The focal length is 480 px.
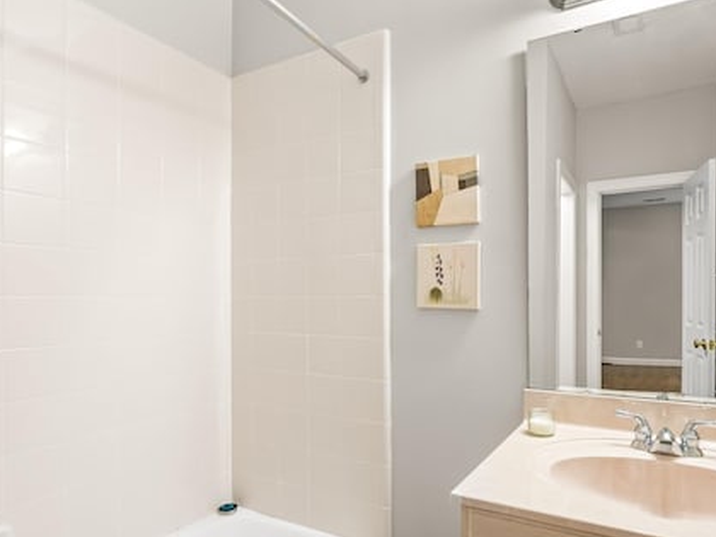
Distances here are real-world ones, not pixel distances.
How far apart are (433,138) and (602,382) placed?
3.01 ft

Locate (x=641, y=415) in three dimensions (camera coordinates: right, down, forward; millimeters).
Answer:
(745, 384, 1147)

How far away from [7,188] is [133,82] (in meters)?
0.55

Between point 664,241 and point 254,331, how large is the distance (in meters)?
1.47

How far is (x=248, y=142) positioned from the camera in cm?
203

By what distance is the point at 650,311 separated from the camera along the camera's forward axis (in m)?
1.20

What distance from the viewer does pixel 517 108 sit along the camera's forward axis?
56.2 inches

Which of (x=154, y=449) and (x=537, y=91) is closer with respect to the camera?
(x=537, y=91)

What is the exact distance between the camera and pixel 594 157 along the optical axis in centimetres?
129

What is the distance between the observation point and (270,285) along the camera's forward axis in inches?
75.6

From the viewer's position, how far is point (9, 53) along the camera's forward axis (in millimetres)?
1484

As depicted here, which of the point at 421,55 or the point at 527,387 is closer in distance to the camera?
the point at 527,387

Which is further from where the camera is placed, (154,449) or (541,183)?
(154,449)

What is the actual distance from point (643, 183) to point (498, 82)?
0.53m

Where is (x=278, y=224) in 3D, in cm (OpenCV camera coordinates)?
(-29, -16, 191)

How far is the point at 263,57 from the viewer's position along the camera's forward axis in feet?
6.64

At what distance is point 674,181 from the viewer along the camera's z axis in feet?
3.87

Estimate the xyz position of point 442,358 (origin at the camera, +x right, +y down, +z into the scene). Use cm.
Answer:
(28, 30, 153)

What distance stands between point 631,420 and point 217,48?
2006 mm

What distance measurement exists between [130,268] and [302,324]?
59cm

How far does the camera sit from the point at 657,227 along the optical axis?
1.20 metres

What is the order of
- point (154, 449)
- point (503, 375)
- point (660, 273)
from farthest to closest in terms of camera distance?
1. point (154, 449)
2. point (503, 375)
3. point (660, 273)

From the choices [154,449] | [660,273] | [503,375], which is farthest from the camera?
[154,449]
